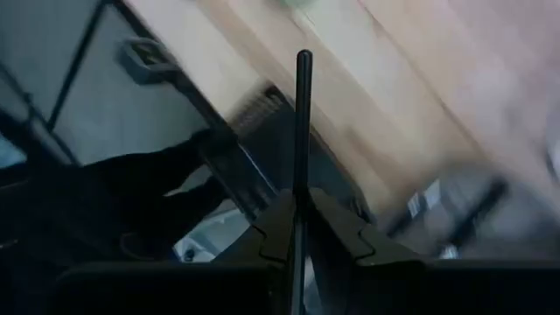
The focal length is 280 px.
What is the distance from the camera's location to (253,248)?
0.210 feet

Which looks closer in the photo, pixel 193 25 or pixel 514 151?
pixel 514 151

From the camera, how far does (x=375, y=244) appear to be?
6.6 centimetres

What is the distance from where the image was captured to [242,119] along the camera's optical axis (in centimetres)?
32.4

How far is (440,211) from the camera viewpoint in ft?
0.874

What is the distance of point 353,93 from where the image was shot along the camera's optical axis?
0.890 ft

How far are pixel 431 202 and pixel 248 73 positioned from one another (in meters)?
0.227

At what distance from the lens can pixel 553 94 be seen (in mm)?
210

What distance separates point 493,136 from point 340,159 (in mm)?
131

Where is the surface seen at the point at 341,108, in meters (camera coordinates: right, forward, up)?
(0.062, 0.280, 0.047)

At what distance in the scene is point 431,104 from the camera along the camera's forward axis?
246 millimetres

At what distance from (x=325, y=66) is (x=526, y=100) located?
164mm

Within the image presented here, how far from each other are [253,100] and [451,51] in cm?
19.2

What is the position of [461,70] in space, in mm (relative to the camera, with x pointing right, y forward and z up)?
(149, 230, 70)

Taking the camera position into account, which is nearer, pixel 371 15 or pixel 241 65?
pixel 371 15

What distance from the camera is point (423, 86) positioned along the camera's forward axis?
0.803ft

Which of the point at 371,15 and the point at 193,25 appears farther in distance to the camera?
the point at 193,25
